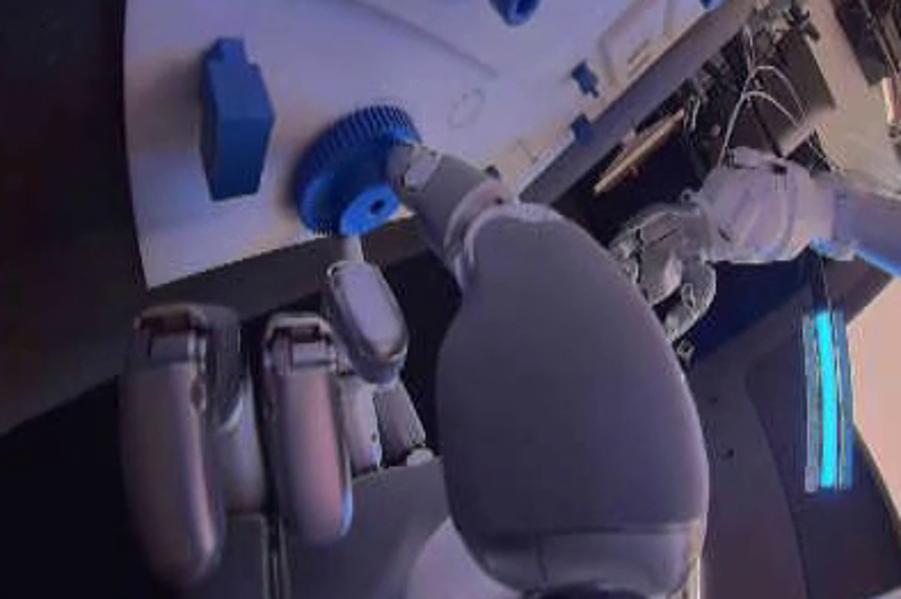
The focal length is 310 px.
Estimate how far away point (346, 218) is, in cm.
13.4
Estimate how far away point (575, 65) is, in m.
0.176
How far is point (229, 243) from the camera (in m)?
0.121
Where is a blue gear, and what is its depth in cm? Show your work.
Pixel: (339, 186)
Edges: (307, 224), (410, 121)
Size in the image = sqrt((410 - 307)**2 + (224 - 121)**2) = 146 px
Actual size ~ 5.6 cm
Depth = focal length * actual size / size in the image = 310 * 5.6 / 146 = 11.9 cm
